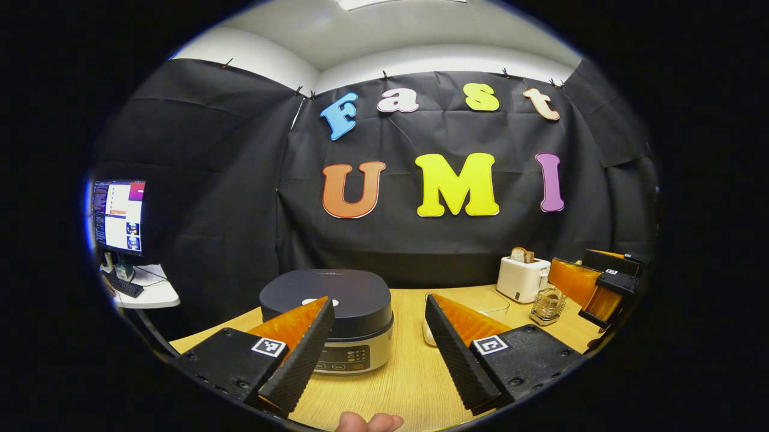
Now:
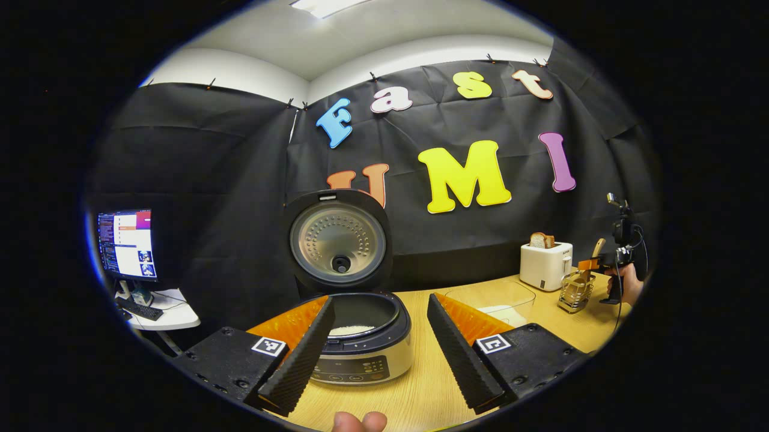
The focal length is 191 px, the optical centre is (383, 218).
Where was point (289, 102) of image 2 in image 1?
[298, 89]
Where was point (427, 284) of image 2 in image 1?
[407, 283]
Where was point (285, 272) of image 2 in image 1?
[268, 257]
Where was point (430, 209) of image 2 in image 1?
[419, 211]
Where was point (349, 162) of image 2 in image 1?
[347, 156]
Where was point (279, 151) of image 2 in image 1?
[280, 136]
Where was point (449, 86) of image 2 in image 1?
[457, 95]
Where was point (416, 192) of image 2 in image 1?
[408, 194]
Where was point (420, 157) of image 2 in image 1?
[418, 161]
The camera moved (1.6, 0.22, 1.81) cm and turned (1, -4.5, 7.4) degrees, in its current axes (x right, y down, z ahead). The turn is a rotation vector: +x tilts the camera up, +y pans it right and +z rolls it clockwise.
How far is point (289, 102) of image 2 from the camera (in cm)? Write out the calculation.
Match in image 1: (298, 89)
Lens distortion: too large to triangulate
Depth ~ 98.9 cm
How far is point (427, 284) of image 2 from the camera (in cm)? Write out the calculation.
Match in image 1: (407, 283)
Lens distortion: too large to triangulate
Depth ~ 72.2 cm
